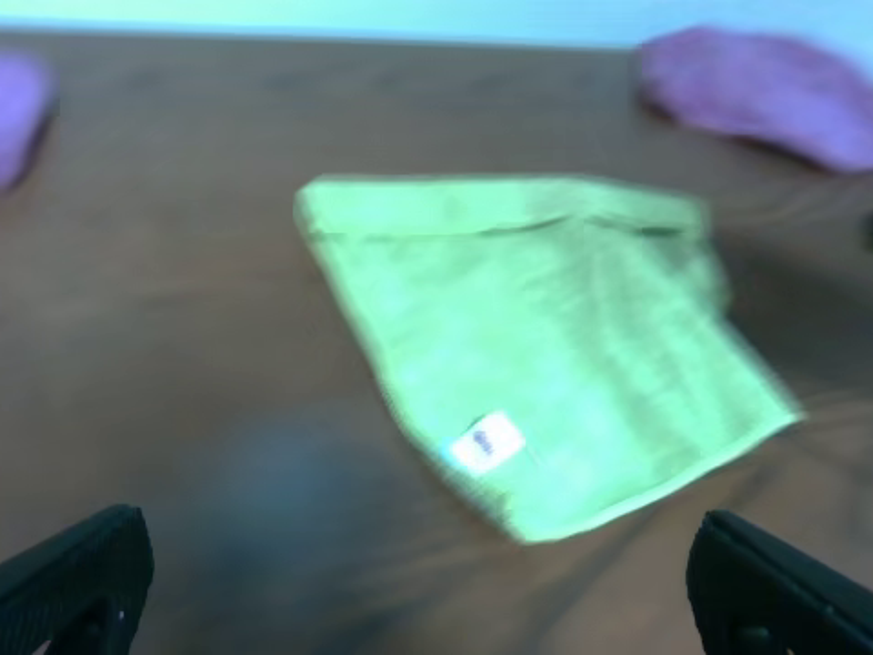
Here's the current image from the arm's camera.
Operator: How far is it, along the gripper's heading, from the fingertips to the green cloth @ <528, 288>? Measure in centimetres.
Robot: 26.4 cm
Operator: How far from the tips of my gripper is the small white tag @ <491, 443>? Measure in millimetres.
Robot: 187 mm
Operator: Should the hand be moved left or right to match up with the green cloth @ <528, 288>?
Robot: Right
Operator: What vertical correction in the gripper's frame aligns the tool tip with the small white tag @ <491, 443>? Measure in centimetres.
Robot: 9.8 cm down
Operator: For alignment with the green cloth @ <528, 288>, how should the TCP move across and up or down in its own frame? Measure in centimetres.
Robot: 7.0 cm right, 6.4 cm down
